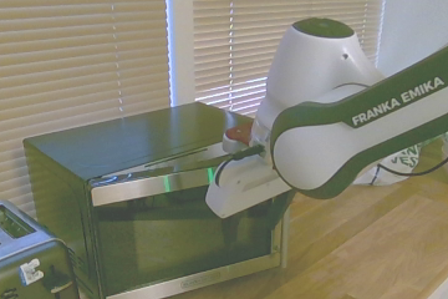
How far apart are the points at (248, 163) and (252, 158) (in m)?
0.008
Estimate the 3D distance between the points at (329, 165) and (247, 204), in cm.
21.7
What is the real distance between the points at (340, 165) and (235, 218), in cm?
25.3
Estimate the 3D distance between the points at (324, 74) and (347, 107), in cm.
11.2
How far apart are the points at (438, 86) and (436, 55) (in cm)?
2.7
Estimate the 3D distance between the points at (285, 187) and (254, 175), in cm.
9.1
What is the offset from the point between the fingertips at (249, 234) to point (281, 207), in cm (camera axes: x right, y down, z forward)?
4.8, -4.3, -1.9
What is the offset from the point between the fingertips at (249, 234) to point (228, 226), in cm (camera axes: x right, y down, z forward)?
-3.4, -1.8, -6.2
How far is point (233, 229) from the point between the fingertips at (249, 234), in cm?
7.5
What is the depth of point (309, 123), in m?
0.46
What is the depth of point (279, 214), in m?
0.76
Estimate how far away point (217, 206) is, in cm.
63.4
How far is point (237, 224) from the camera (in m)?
0.70
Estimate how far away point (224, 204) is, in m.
0.63
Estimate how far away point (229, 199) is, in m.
0.62
